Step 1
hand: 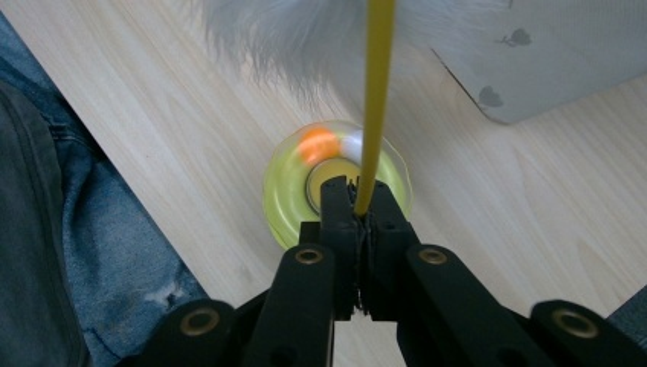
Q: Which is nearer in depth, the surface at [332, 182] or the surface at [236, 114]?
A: The surface at [332, 182].
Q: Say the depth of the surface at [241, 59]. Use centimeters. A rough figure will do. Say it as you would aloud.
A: Twenty-six centimetres.
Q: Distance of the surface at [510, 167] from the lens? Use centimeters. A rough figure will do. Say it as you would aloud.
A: Twenty-six centimetres.
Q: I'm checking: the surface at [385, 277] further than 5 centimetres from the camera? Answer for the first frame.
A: Yes.
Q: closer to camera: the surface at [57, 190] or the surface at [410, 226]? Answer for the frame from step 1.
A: The surface at [410, 226].
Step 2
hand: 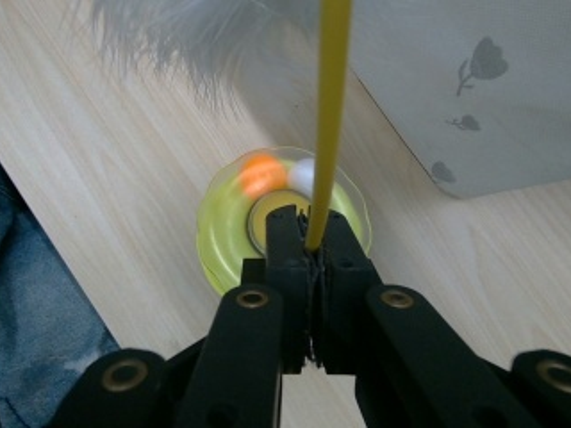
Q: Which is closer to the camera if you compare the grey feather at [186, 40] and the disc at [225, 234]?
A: The disc.
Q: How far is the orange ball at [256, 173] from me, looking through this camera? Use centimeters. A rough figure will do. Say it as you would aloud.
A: Seventeen centimetres.
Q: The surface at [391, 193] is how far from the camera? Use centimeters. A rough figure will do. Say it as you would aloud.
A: Twenty-nine centimetres.
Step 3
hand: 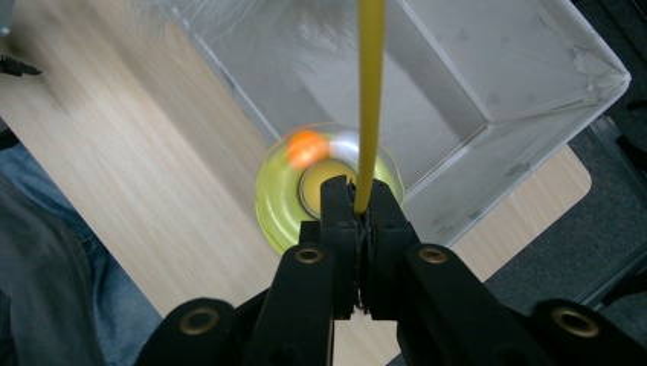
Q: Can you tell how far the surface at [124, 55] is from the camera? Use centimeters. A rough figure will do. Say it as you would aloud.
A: Forty-five centimetres.
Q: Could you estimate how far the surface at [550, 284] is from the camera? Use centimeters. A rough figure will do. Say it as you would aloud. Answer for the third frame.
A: One hundred twelve centimetres.
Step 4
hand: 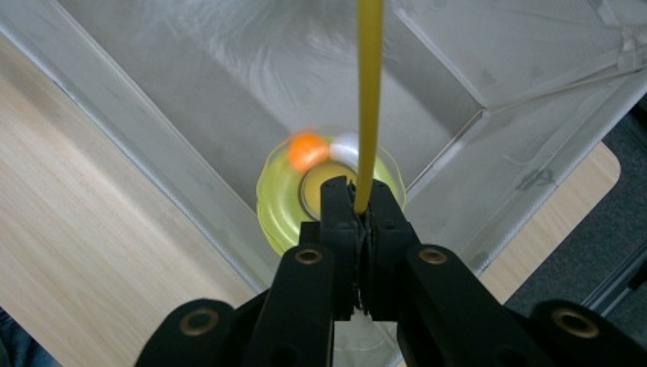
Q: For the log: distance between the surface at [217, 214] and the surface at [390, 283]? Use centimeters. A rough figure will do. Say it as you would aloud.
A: Sixteen centimetres.
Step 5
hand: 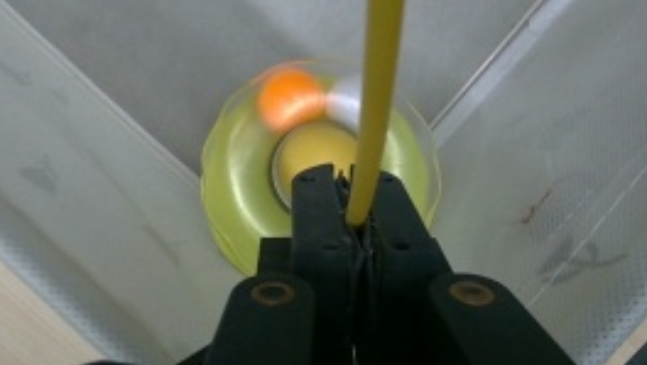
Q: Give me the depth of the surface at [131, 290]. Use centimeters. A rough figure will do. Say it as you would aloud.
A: Twelve centimetres.
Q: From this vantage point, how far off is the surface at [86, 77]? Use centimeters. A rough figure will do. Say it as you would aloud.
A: Twenty-seven centimetres.
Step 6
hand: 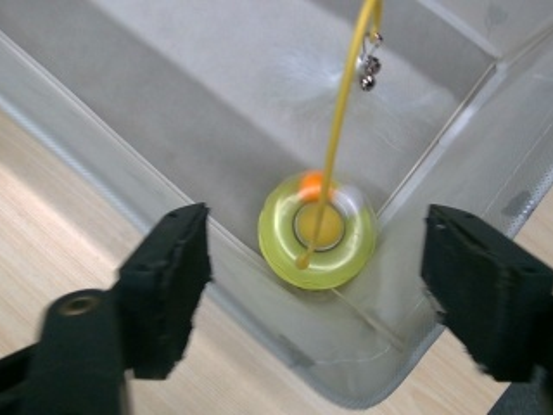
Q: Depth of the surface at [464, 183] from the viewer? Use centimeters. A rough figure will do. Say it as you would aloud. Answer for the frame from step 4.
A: Twenty-eight centimetres.
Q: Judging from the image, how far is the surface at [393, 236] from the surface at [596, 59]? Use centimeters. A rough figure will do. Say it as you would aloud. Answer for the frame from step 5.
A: Fifteen centimetres.
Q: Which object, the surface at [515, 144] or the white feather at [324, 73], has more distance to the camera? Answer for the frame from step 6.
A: The white feather at [324, 73].
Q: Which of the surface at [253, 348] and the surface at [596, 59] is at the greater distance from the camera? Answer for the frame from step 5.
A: The surface at [596, 59].
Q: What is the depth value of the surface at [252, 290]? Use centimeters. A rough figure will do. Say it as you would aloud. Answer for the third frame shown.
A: Forty-five centimetres.
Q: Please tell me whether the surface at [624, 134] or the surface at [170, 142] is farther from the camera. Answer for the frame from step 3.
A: The surface at [624, 134].
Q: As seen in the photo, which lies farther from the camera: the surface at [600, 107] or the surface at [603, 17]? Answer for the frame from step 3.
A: The surface at [603, 17].
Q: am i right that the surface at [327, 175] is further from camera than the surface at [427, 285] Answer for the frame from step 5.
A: Yes.
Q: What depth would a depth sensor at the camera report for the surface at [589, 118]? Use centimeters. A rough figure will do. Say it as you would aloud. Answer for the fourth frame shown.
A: Twenty centimetres.
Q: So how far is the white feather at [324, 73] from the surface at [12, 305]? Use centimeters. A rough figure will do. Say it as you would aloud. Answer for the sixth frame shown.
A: Thirty-five centimetres.
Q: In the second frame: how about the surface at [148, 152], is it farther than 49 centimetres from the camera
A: No.
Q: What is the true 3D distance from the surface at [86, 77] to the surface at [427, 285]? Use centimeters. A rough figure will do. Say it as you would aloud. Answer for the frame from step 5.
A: Twenty-five centimetres.
